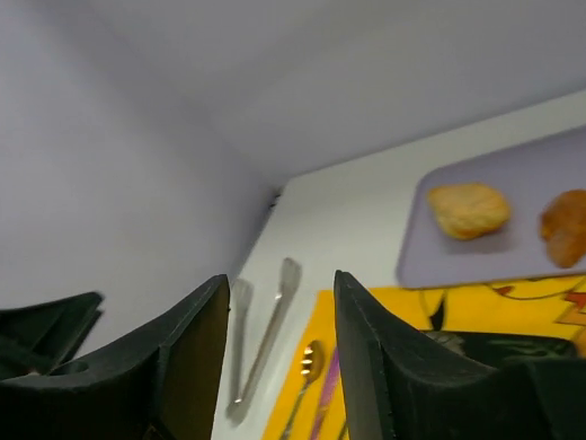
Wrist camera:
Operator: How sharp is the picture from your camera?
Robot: Somewhat blurry
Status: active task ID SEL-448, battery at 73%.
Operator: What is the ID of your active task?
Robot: SEL-448
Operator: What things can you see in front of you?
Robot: I can see a greyish tray with a yellowish lump and a brown lump in it, a yellow mat with dark patterns, a spoon, a purple stick-like item and two long grey utensils on a white surface.
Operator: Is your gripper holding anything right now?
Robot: No, my gripper's fingers are open with nothing held between them.
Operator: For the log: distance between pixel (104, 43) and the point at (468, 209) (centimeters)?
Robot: Around 74.4 cm.
